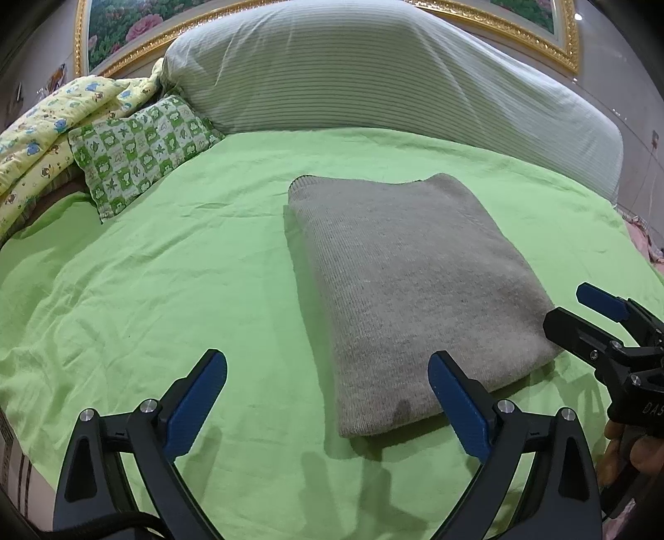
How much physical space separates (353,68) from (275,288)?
0.48m

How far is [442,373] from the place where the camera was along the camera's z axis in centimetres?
9.5

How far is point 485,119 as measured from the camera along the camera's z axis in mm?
421

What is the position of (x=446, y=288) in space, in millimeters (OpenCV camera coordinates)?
(88, 8, 172)

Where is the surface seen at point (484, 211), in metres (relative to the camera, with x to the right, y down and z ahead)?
(0.178, -0.075, 0.241)

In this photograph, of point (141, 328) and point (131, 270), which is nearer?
point (141, 328)

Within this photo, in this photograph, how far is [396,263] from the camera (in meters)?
0.18

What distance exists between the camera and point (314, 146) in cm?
46.9

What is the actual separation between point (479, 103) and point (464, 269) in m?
0.51

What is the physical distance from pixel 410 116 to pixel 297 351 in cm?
53.0

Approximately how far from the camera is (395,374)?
0.13m

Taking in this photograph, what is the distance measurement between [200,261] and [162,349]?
117 mm

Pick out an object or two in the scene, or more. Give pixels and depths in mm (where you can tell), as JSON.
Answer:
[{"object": "large striped grey bolster", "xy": [374, 75], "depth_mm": 403}, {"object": "yellow printed quilt", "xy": [37, 137]}, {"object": "grey knitted sweater", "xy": [411, 287], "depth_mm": 171}, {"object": "green patterned pillow", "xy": [141, 150], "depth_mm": 393}, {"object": "green bedsheet", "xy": [166, 291], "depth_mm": 233}]

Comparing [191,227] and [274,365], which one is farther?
[191,227]

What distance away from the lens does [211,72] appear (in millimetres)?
410

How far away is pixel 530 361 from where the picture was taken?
5.56 inches

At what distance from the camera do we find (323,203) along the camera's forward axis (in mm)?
259

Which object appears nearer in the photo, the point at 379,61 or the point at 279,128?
the point at 379,61
